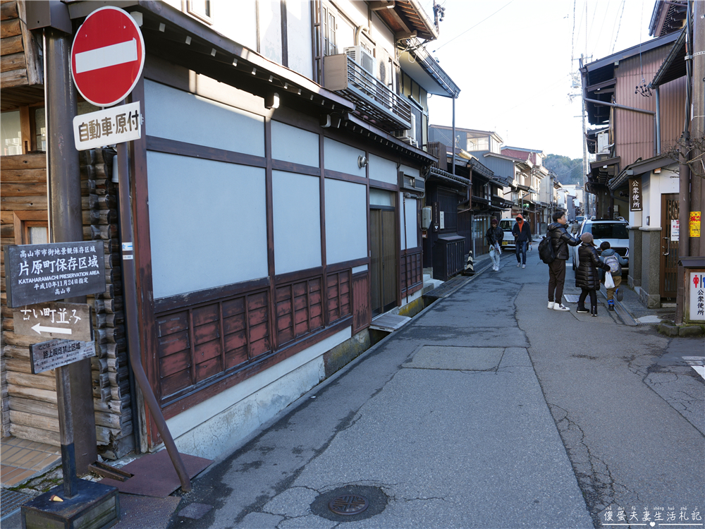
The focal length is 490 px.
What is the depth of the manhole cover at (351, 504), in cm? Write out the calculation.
Edge pixels: (328, 505), (369, 503)
True span ≈ 32.1 cm
Apparent span = √((369 - 328)² + (505 - 503)²) = 41 px
Distance from the camera = focal length × true span / apparent span = 490 × 32.1 / 41 = 383.6 cm
